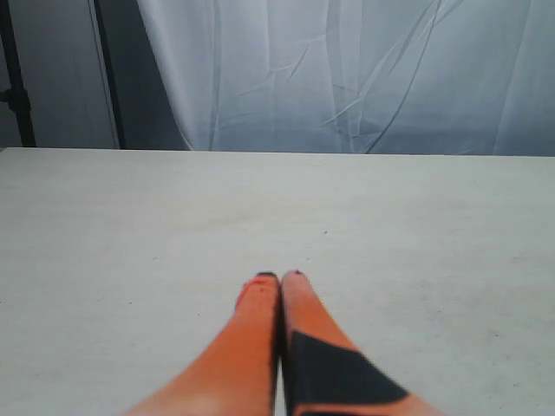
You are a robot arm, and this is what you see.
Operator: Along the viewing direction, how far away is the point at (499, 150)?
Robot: Approximately 31.0 in.
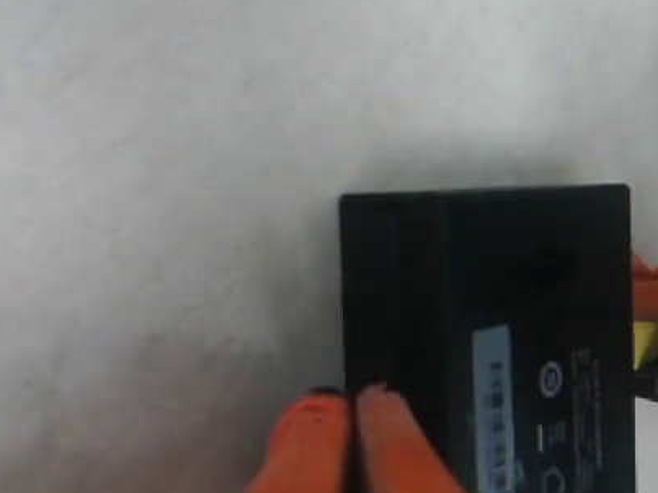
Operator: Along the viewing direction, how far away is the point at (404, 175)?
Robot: Approximately 5.6 in.
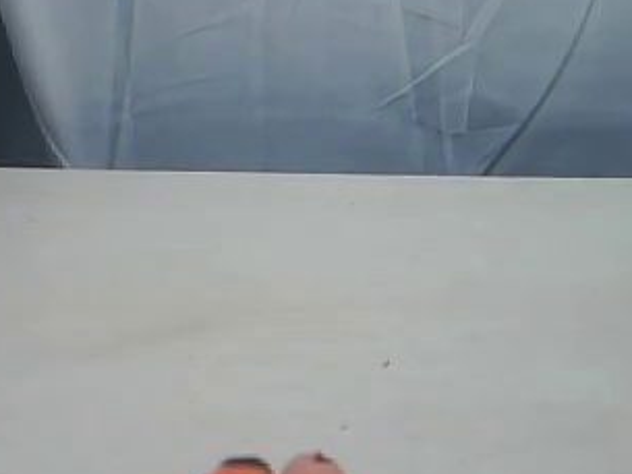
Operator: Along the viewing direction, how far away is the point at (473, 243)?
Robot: Approximately 24.4 in.
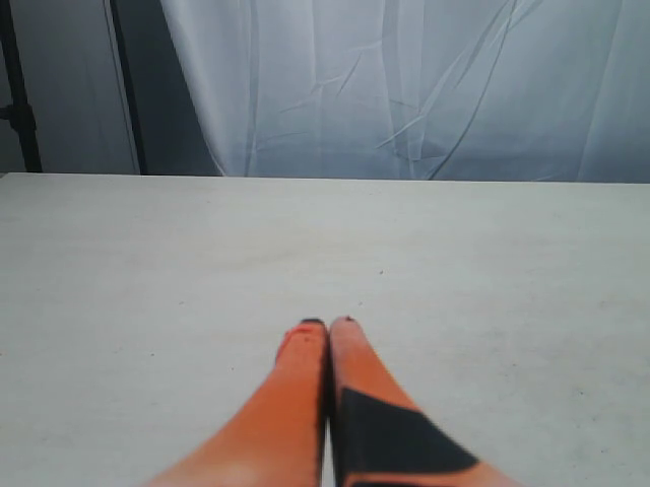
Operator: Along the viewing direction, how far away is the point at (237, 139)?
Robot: Approximately 29.7 in.
